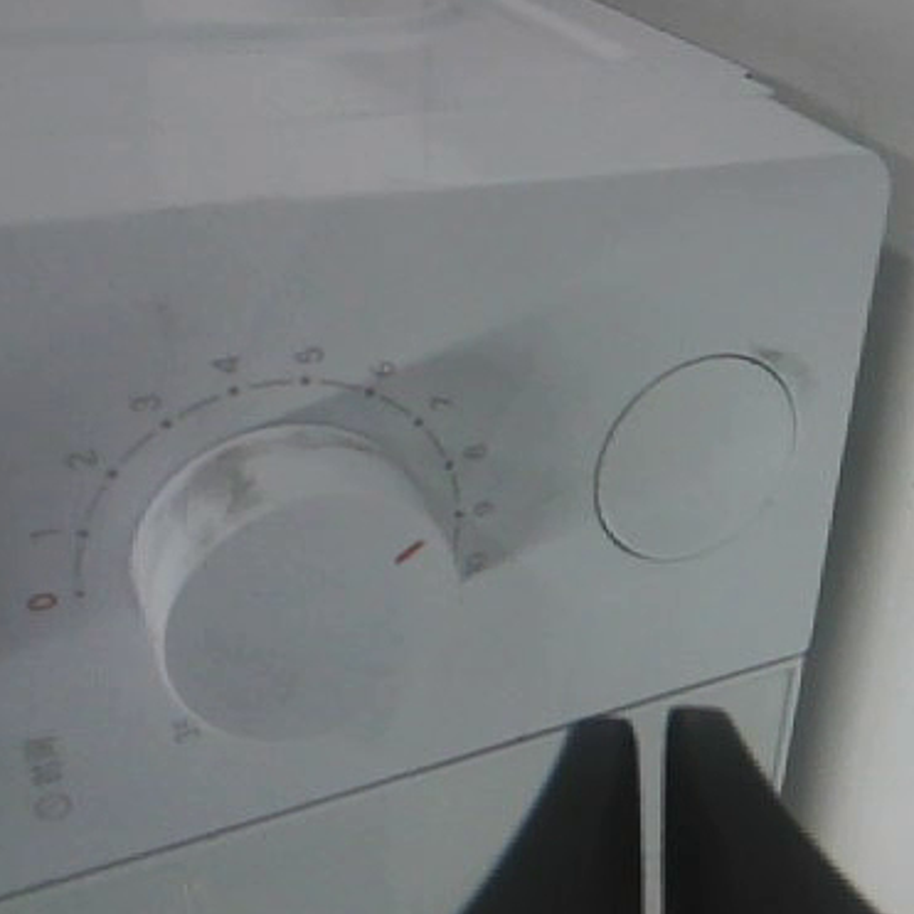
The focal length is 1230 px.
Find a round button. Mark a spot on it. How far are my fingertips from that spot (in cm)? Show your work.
Where the fingertips would meet: pixel (623, 805), depth ~ 12.0 cm
Round button: pixel (695, 457), depth ~ 18.5 cm
Ahead = object depth - fingertip depth = 18.5 - 12.0 = 6.5 cm
Right of the fingertips ~ 1.1 cm
Down from the fingertips ~ -3.5 cm
Total distance = sqrt(ahead**2 + right**2 + down**2) = sqrt(6.5**2 + 1.1**2 + (-3.5)**2) = 7.5 cm
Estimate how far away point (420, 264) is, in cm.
15.2
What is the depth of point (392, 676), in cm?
16.0
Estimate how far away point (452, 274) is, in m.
0.15
